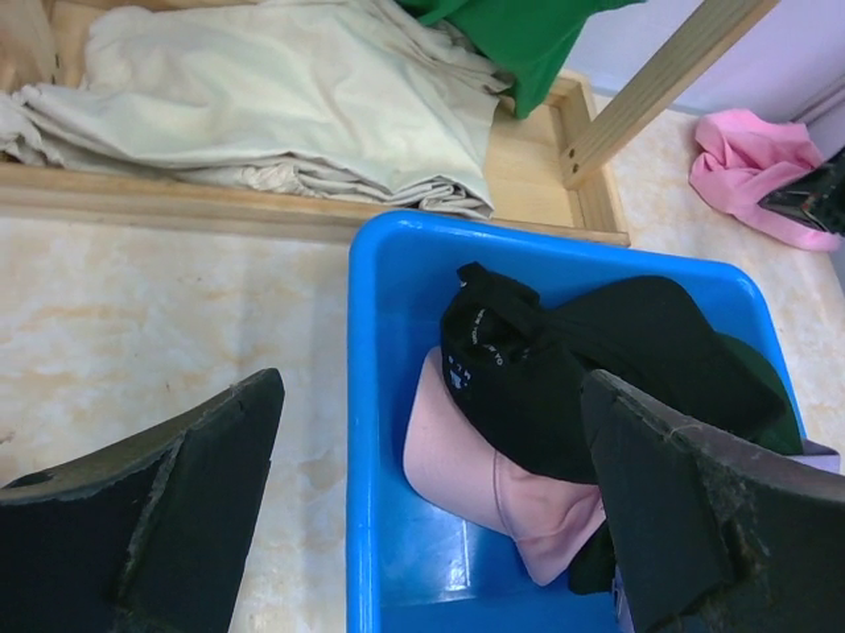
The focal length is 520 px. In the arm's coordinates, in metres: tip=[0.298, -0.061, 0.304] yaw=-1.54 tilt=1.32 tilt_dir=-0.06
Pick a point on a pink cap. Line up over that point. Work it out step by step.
Pink cap: at (456, 471)
Going straight down, the gripper lands at: (310, 489)
Error right in the image ≈ 0.109 m
Error up in the image ≈ 0.016 m
Image right, in the arm's axes = (cos(yaw), sin(yaw)) = (cos(-1.54), sin(-1.54)) = (0.031, -1.000)
Image up, in the arm's axes = (-sin(yaw), cos(yaw)) = (1.000, 0.031)
Move = error right · image right + error up · image up = 0.109 · (0.031, -1.000) + 0.016 · (1.000, 0.031) = (0.019, -0.109) m
Goal = tip + move = (0.298, -0.061) + (0.019, -0.109) = (0.317, -0.170) m
Distance to move = √(0.019² + (-0.109)²) = 0.111 m
Lined up before moving (within 0.02 m)? 0.111 ≥ 0.02, so no
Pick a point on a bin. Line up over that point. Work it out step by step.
Bin: at (427, 570)
Going straight down, the gripper lands at: (310, 489)
Error right in the image ≈ 0.096 m
Error up in the image ≈ -0.057 m
Image right, in the arm's axes = (cos(yaw), sin(yaw)) = (cos(-1.54), sin(-1.54)) = (0.031, -1.000)
Image up, in the arm's axes = (-sin(yaw), cos(yaw)) = (1.000, 0.031)
Move = error right · image right + error up · image up = 0.096 · (0.031, -1.000) + (-0.057) · (1.000, 0.031) = (-0.054, -0.098) m
Goal = tip + move = (0.298, -0.061) + (-0.054, -0.098) = (0.244, -0.159) m
Distance to move = √((-0.054)² + (-0.098)²) = 0.112 m
Lined up before moving (within 0.02 m)? 0.112 ≥ 0.02, so no
